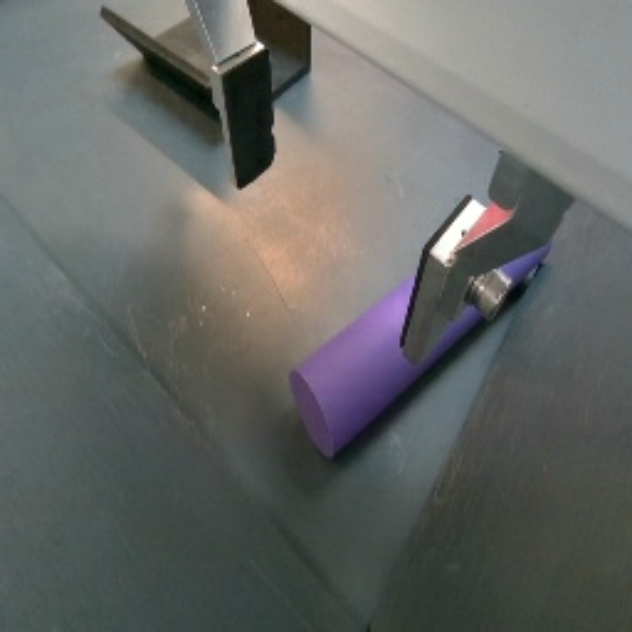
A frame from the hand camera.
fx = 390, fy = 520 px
Q1. please estimate depth for point (104, 134)
Measure in centimeters.
A1. Looks like 27.4 centimeters.

Q2. distance camera the peg near (366, 376)
Measure in centimeters.
A2. The depth is 15.7 centimeters.

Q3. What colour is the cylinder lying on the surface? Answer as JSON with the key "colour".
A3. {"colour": "purple"}

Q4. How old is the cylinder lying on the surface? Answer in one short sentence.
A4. I can't tell the cylinder's age from a photo.

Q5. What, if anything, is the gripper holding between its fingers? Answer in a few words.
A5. Nothing, the fingers are apart

